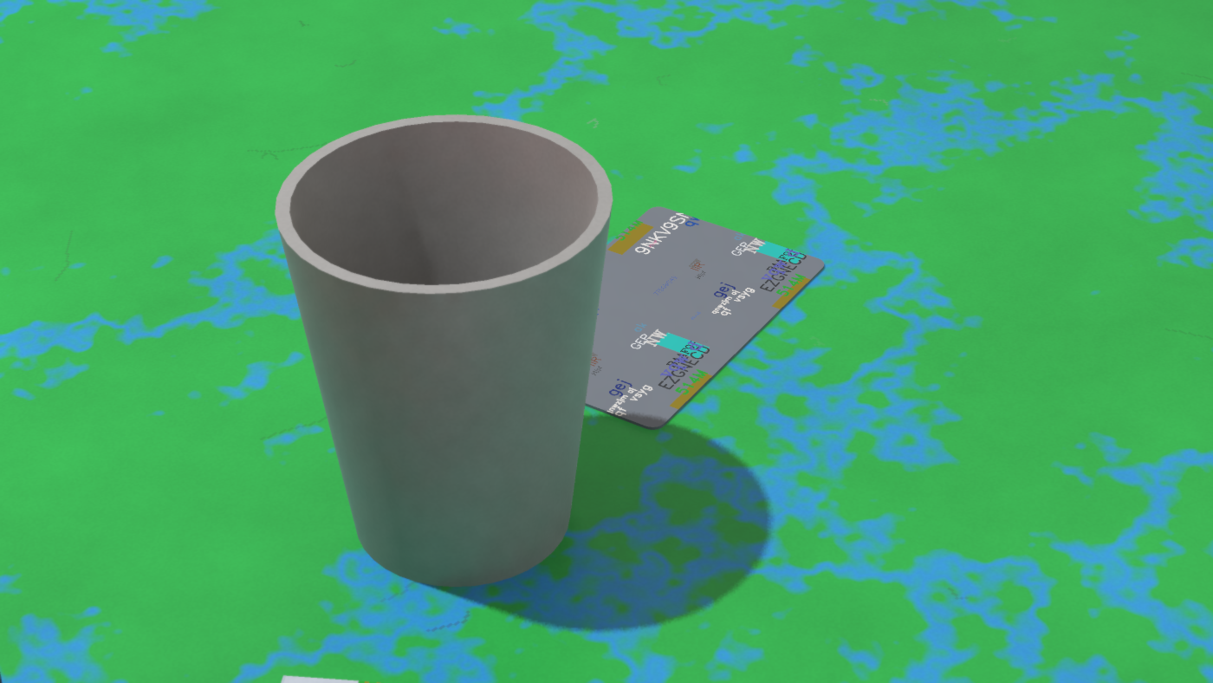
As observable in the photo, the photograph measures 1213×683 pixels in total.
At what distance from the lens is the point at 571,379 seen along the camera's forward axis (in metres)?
0.50

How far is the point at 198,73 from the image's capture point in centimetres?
71.3

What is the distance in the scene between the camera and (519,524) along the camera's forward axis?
0.51 metres

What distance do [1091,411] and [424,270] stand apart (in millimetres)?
166

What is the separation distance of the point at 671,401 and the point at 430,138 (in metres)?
0.10

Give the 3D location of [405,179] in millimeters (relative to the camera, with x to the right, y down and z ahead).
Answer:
(-44, -36, 522)

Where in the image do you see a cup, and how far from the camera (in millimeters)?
(451, 361), 476 millimeters

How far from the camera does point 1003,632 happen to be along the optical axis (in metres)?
0.51

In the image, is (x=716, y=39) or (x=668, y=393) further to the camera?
(x=716, y=39)

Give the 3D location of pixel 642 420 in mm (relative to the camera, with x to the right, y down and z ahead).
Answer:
(9, 19, 568)

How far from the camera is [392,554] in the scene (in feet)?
1.71

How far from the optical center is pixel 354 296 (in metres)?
0.47

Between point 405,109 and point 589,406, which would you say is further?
point 405,109

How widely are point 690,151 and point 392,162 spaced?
17.0 cm

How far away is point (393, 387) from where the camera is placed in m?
0.48

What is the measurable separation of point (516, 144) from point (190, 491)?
0.375ft

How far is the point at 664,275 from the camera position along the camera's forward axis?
619mm
